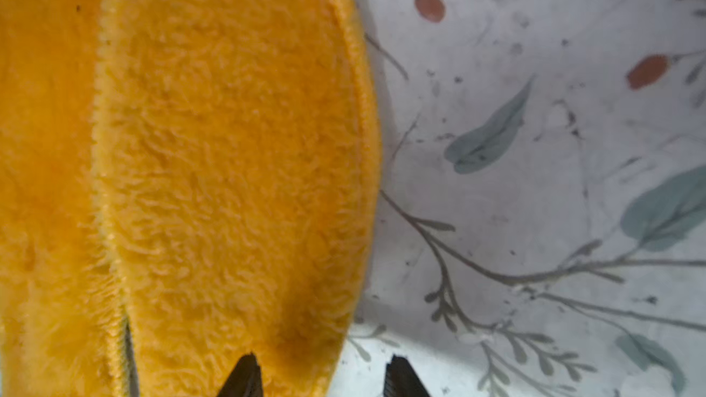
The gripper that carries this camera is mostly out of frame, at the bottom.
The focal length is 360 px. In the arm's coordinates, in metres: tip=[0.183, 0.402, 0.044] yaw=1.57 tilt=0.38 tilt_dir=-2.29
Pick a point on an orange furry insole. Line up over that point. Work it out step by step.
Orange furry insole: pixel (239, 143)
Spot straight below the gripper: (334, 354)
Offset right in the image ~ -0.027 m
Offset up in the image ~ 0.056 m
Image right, in the arm's axes = (cos(yaw), sin(yaw)) = (cos(1.57), sin(1.57)) = (0.001, 1.000)
Image up, in the arm's axes = (-sin(yaw), cos(yaw)) = (-1.000, 0.001)
Move = offset right * image right + offset up * image up = -0.027 * (0.001, 1.000) + 0.056 * (-1.000, 0.001) = (-0.056, -0.027) m
Target = tip + move = (0.183, 0.402) + (-0.056, -0.027) = (0.127, 0.375) m
Distance to move = sqrt((-0.056)**2 + (-0.027)**2) = 0.062 m
Already lined up (within 0.02 m)? 0.062 >= 0.02, so no
